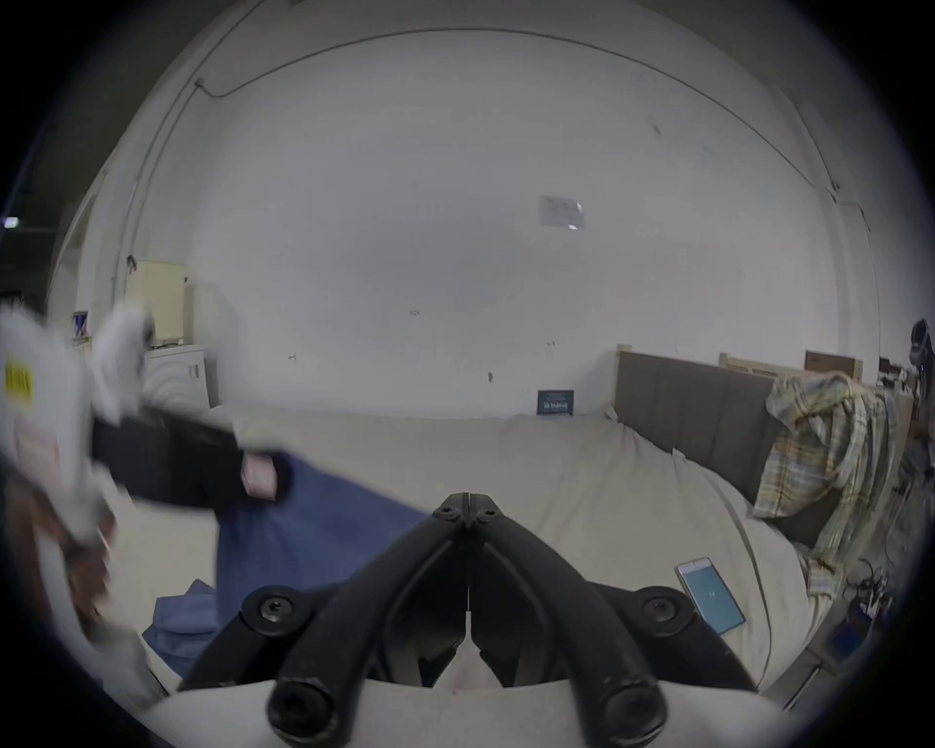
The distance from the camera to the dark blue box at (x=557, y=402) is 125 centimetres.
